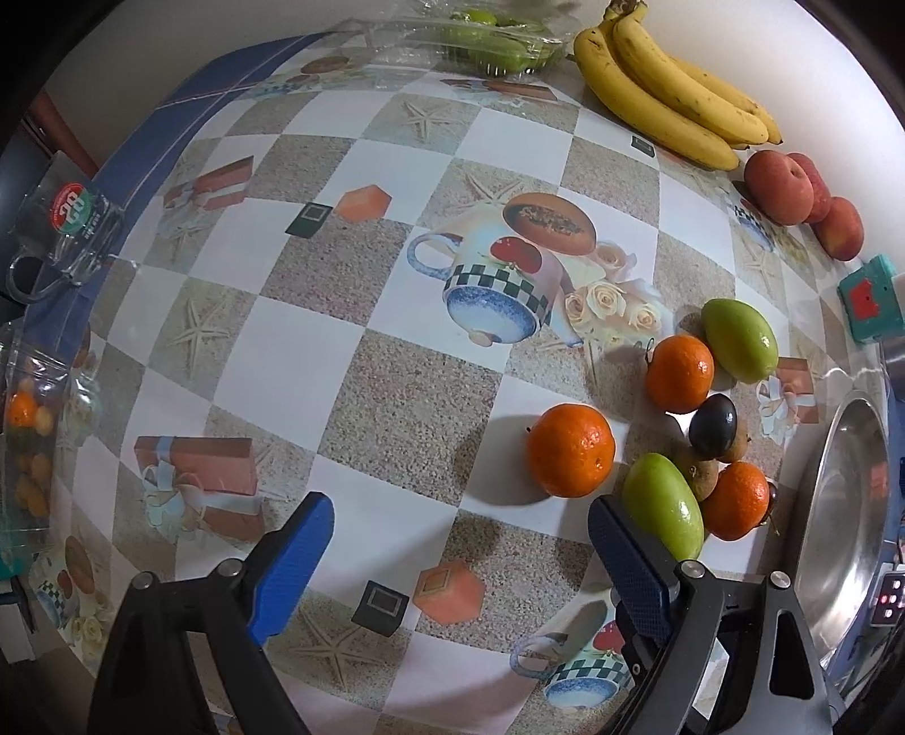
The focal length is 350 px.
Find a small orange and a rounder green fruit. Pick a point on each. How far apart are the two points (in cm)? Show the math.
Small orange: at (570, 442), depth ≈ 12.1 cm
Rounder green fruit: at (658, 498), depth ≈ 12.0 cm
Offset in the image plane ≈ 4.7 cm
Depth offset = 12.1 - 12.0 = 0.1 cm
Distance = sqrt(offset in the image plane^2 + depth offset^2) = sqrt(4.7^2 + 0.1^2) = 4.7 cm
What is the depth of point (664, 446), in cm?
15.4
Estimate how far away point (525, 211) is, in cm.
17.3
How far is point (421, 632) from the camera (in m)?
0.132
